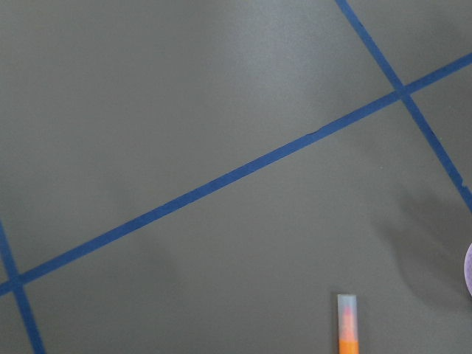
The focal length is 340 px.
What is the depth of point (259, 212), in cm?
31.4
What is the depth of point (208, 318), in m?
0.298
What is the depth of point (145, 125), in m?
0.331
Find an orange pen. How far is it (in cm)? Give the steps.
Pixel: (346, 302)
Edge pixels: (339, 324), (357, 323)
Span in pixels = √((357 - 339)² + (324 - 323)²) = 18 px
Physical span ≈ 1.6 cm
Distance = focal length · physical span / span in pixels = 340 · 1.6 / 18 = 30.2 cm
